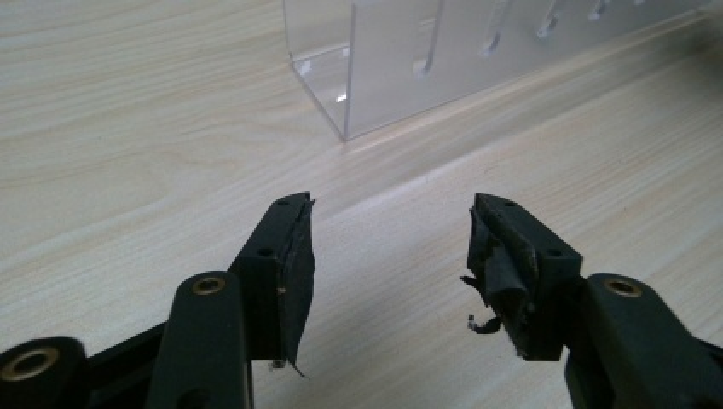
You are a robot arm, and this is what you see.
Need depth of the spot at pixel (x=505, y=203) from the camera. Reply in plain English.
It's roughly 9.7 cm from the lens.
I want to know how far the spot at pixel (x=302, y=280) is from the camera. Reply in plain English.
I'd say 8.9 cm.
For the spot at pixel (x=29, y=58) and the spot at pixel (x=260, y=353), how much farther from the camera is the first? Reply in plain English.
Estimated 11.8 cm.
